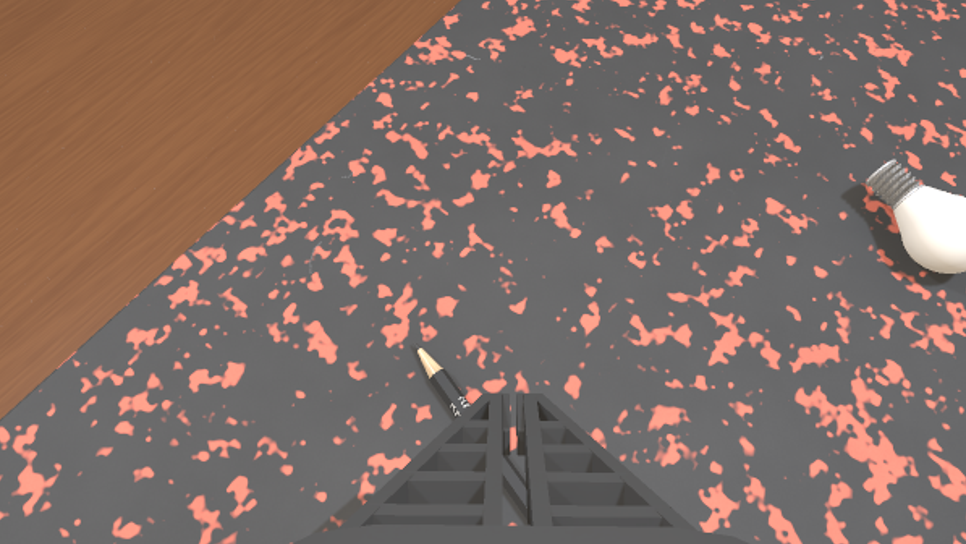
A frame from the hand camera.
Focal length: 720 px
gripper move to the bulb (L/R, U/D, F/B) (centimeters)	right 17.7, up 1.8, forward 13.0
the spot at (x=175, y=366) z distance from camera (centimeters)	28.1
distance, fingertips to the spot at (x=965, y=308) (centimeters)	23.9
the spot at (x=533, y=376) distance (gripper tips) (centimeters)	11.3
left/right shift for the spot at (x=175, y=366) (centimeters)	left 13.1
